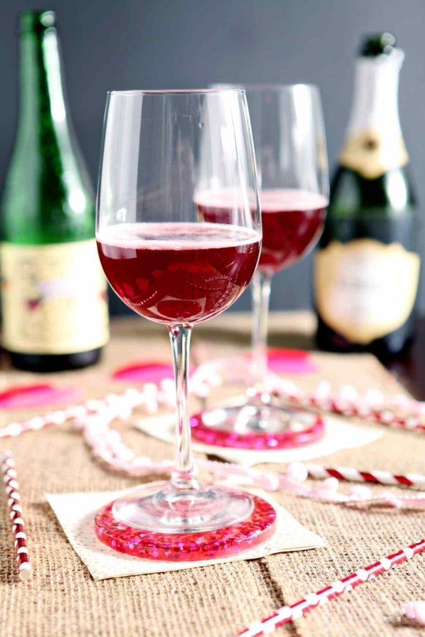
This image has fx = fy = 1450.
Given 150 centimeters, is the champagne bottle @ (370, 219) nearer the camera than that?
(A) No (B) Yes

(B)

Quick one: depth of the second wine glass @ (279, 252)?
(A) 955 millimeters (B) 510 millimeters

(A)

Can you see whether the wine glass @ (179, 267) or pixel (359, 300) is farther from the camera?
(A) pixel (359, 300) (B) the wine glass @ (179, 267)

(A)

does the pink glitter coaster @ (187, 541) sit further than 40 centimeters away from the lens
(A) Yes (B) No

(A)

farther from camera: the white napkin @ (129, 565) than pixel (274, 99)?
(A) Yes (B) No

(B)

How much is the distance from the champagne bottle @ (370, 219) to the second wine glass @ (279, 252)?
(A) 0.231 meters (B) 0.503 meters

(A)

